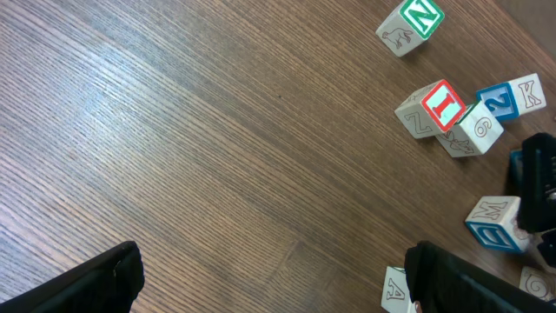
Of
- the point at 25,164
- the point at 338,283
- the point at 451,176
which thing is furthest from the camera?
the point at 451,176

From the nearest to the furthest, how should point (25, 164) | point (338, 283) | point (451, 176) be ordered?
point (25, 164) → point (338, 283) → point (451, 176)

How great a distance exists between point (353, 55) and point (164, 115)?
0.150m

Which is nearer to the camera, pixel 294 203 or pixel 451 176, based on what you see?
pixel 294 203

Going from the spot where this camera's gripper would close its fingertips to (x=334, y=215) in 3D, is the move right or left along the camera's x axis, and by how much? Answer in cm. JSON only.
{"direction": "right", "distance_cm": 4.3}

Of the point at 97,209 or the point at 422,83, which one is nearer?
the point at 97,209

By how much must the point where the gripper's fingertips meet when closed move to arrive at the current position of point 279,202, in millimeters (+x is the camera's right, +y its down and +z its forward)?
(2, -2, 105)

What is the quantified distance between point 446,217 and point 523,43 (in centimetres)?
18.8

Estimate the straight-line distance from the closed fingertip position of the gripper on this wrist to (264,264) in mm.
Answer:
107

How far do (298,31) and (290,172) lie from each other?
0.108 m

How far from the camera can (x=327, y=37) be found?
0.220 meters

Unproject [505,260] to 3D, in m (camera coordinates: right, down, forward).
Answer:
(0.195, 0.089, 0.240)

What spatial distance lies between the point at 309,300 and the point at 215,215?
90 millimetres

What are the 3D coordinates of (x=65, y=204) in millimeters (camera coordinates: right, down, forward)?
(-130, 29, 170)

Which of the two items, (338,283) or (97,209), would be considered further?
(338,283)

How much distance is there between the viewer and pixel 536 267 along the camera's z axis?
0.247 metres

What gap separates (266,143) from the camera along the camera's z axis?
20.2 centimetres

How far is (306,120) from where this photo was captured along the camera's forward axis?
21.0 cm

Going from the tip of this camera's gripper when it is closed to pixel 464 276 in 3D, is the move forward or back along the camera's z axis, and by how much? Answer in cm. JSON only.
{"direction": "back", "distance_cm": 2.4}

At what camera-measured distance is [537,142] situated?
0.220 meters

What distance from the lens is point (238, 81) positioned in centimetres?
20.1

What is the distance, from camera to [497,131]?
0.211 meters

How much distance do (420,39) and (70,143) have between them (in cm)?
24.9

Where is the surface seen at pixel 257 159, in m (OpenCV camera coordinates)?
(-0.015, 0.002, 0.199)

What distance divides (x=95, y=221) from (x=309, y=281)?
0.482 feet

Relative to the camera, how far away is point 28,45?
0.569 ft

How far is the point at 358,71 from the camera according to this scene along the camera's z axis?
223 mm
